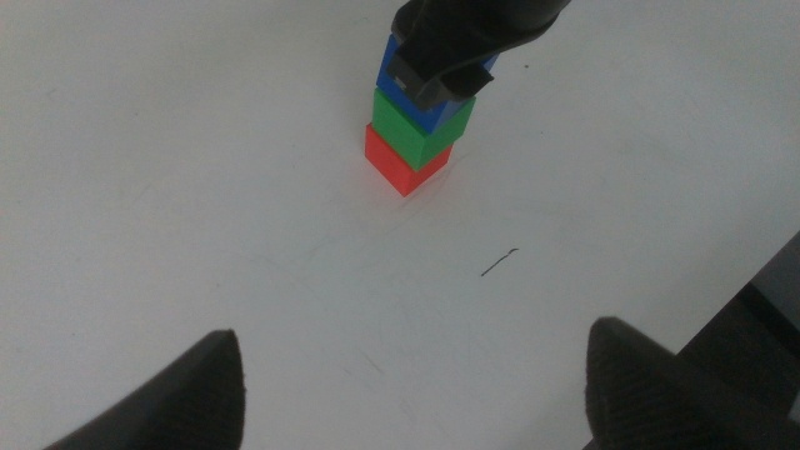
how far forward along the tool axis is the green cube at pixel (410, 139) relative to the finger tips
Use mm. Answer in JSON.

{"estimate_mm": 263}

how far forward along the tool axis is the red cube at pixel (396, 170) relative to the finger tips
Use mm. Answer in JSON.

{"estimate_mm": 311}

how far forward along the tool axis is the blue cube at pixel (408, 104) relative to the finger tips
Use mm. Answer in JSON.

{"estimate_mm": 248}

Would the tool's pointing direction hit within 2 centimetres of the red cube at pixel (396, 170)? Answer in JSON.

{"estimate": false}

